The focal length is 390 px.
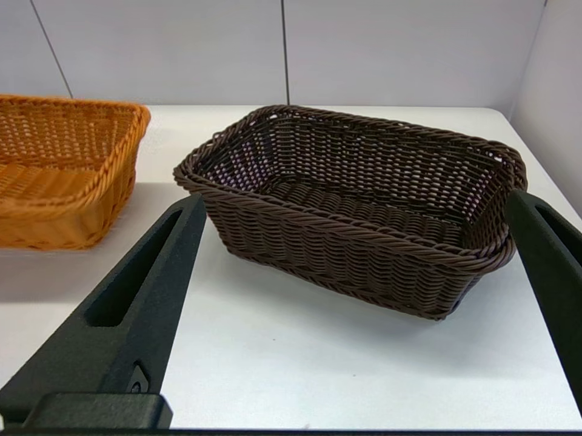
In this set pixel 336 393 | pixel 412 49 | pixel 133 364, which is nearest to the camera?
pixel 133 364

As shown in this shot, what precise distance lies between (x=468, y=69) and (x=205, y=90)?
413mm

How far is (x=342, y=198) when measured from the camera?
0.423 m

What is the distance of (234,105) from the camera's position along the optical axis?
25.70 inches

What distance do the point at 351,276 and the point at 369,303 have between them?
3.3 cm

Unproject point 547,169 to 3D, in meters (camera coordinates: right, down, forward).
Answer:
(0.346, -0.066, 0.501)

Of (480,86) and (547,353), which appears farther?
(480,86)

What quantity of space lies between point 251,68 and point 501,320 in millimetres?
499

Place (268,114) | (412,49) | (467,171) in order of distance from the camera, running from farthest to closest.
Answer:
(412,49) → (268,114) → (467,171)

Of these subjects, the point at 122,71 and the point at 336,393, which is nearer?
the point at 336,393

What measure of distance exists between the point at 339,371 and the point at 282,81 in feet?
1.566

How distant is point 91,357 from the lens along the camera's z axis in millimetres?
70

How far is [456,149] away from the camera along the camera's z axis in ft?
1.171

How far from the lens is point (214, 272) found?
0.356 metres

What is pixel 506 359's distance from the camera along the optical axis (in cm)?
26.8

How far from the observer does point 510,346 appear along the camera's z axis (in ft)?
0.907

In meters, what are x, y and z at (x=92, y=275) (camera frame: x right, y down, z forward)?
(-0.178, 0.052, 0.364)

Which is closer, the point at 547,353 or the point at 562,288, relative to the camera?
the point at 562,288

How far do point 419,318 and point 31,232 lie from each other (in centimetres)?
33.8

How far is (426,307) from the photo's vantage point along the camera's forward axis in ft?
0.930

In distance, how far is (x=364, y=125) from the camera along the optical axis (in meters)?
0.396

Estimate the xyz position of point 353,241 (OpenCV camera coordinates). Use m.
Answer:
(0.043, 0.016, 0.266)

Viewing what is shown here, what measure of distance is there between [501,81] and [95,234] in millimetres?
590
